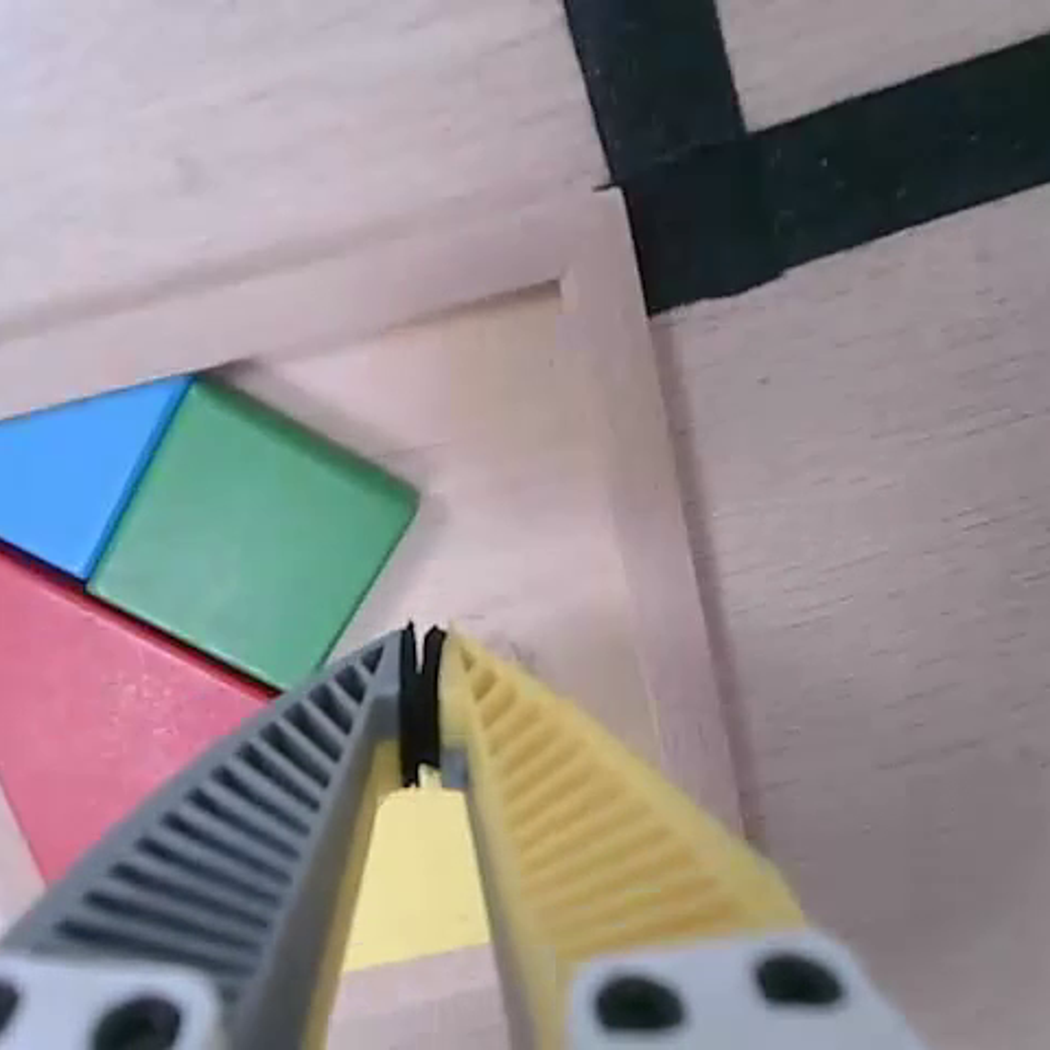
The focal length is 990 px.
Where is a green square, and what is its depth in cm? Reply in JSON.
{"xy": [254, 537], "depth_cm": 14.6}
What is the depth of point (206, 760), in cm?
10.0
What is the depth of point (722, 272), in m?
0.138
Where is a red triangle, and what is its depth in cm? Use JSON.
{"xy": [88, 705], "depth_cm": 15.4}
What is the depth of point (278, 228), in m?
0.137
